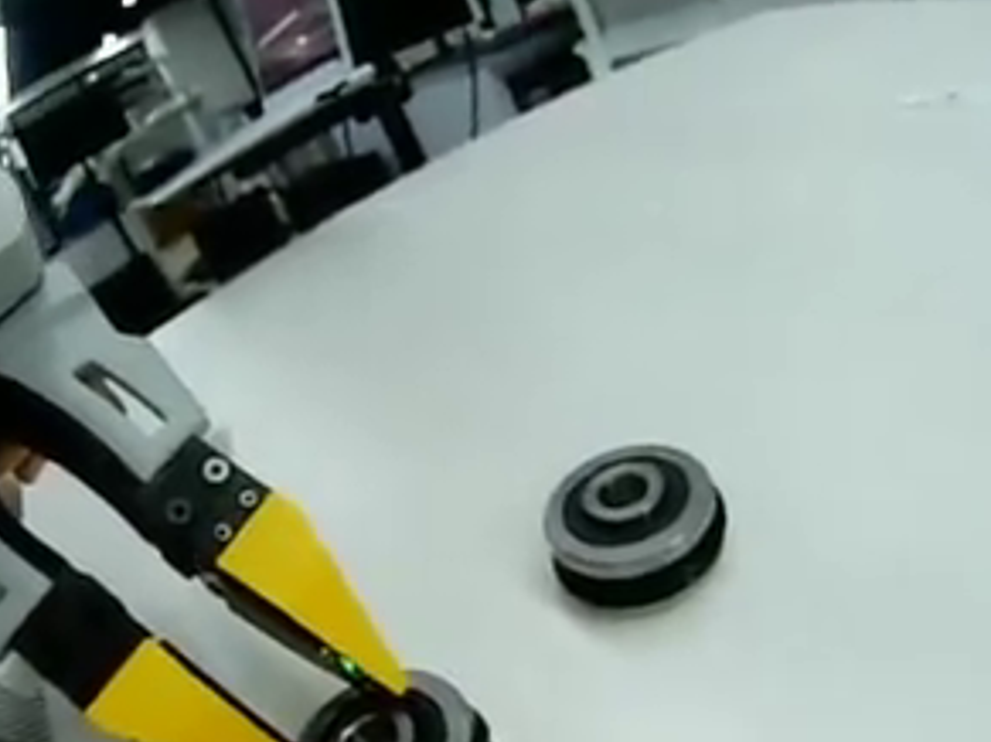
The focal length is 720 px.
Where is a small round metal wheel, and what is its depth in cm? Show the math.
Position in the image: (641, 515)
Edge pixels: (552, 548), (724, 505)
Span in pixels = √((724 - 552)² + (548 - 505)²) = 177 px
True span ≈ 4.1 cm
Distance from the camera = focal length × true span / span in pixels = 720 × 4.1 / 177 = 16.7 cm
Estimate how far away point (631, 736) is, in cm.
13.2
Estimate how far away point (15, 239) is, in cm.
13.4
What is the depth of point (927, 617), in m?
0.121
